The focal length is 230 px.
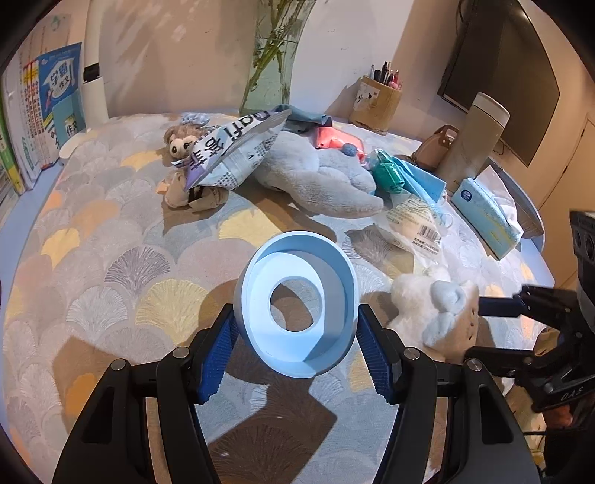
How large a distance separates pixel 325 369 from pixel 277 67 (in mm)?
422

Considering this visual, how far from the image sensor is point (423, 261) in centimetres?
17.2

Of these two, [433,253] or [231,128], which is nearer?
[231,128]

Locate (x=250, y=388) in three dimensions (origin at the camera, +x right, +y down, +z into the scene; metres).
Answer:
(-0.026, 0.080, 0.111)

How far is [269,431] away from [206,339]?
69 mm

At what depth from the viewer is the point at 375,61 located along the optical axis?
356 millimetres

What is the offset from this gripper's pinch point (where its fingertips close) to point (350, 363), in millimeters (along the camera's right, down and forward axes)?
(36, 40, 1)

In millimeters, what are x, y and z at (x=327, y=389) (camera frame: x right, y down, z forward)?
(19, 86, 118)

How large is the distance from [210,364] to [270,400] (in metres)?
0.059

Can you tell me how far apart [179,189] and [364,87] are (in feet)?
1.383

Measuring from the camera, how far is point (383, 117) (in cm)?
39.4

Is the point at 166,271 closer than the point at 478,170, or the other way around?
the point at 166,271

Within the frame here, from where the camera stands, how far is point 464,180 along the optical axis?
271mm

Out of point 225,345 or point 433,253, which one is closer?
point 225,345

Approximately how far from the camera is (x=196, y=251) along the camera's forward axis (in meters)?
0.160

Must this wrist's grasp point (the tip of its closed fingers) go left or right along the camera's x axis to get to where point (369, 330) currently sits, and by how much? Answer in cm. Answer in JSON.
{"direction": "right", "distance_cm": 3.4}

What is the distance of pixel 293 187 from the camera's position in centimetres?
17.8

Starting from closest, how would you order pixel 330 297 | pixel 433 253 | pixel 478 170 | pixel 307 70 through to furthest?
pixel 330 297
pixel 433 253
pixel 478 170
pixel 307 70

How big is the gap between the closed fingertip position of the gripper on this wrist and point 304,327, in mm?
21

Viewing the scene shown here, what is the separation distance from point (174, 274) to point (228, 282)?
0.132 feet

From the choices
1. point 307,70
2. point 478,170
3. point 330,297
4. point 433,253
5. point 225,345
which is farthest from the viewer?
point 307,70

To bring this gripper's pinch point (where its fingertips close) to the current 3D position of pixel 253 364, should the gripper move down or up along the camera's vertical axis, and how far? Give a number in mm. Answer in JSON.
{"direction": "down", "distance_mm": 34}

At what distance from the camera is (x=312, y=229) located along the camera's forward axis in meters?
0.200

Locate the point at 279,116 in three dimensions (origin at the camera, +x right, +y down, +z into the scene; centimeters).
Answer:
(-1.2, -9.8, 14.9)

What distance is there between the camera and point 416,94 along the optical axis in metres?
0.437

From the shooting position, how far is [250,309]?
4.30 inches

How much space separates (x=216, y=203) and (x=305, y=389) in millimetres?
158
